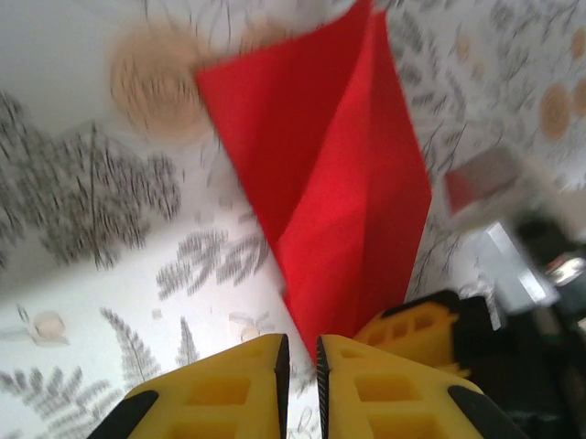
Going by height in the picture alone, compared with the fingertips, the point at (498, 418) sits lower.
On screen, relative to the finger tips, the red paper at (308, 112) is higher.
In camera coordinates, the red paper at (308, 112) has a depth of 14.8 centimeters.
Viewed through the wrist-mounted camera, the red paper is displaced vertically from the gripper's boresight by 4.8 centimeters up.
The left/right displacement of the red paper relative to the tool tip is 0.3 centimeters to the right.
